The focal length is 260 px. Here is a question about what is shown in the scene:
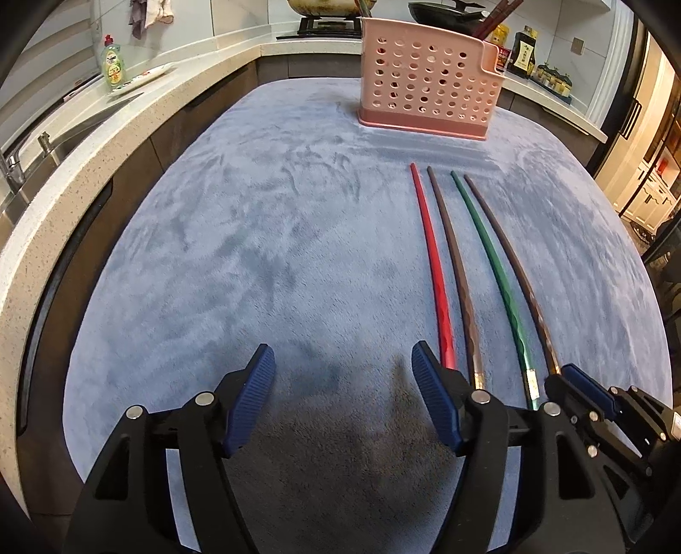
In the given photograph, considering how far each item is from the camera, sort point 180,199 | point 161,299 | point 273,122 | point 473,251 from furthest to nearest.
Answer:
point 273,122
point 180,199
point 473,251
point 161,299

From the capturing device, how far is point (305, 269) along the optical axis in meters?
0.170

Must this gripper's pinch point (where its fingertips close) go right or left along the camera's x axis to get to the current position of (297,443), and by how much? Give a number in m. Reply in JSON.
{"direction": "left", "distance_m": 0.022}

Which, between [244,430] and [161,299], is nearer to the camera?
[244,430]

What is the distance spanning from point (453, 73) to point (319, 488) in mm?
388

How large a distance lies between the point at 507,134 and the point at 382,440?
1.518 feet

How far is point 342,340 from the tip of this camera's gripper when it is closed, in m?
0.015

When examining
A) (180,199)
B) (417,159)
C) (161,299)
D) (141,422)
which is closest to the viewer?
(141,422)

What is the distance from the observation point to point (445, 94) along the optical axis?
242 mm

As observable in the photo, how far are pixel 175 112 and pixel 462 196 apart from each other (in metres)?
0.410

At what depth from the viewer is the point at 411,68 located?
0.219m

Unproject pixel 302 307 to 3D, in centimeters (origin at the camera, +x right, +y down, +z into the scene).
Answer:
(-2.3, 1.9, 15.6)

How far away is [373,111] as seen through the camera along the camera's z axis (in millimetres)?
276

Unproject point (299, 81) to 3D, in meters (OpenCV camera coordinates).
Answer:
(-0.083, -0.388, 0.413)

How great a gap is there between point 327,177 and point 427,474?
0.234 m

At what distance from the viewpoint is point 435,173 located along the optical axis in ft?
0.772

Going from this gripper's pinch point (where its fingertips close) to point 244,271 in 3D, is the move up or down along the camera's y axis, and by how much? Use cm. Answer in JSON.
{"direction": "up", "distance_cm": 3.8}

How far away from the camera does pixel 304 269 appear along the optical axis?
0.561 feet

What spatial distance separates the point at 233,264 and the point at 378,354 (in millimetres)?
113

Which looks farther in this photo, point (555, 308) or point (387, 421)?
point (555, 308)

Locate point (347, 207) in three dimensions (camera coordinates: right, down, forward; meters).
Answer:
(0.005, -0.054, 0.203)

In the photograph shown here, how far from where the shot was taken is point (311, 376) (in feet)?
0.439

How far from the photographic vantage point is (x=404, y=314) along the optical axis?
15.5cm

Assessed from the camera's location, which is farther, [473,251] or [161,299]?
[473,251]

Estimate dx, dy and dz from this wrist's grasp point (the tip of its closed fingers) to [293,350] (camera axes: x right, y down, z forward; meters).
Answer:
(-0.027, 0.007, 0.011)

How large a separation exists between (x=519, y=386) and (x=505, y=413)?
0.092 m

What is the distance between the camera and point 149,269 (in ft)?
0.550
